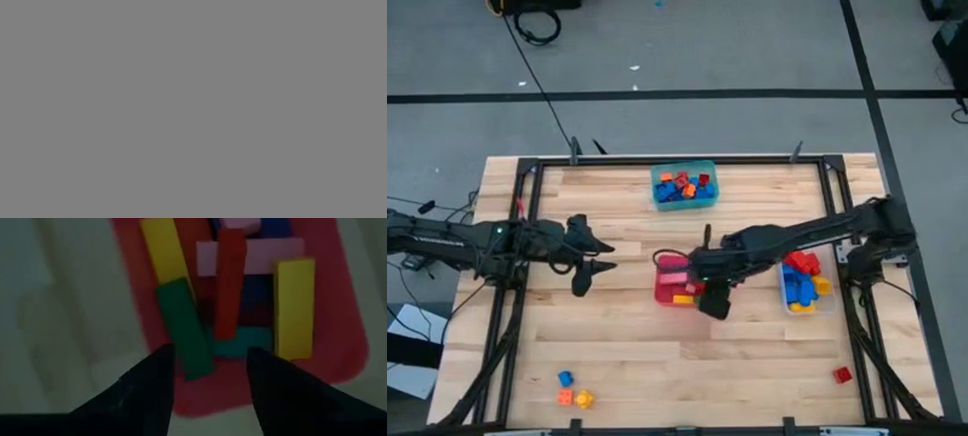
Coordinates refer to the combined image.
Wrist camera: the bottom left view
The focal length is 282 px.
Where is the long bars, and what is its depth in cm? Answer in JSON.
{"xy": [230, 280], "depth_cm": 17.5}
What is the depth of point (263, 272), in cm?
19.5
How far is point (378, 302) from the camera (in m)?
0.22
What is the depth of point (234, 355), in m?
0.21
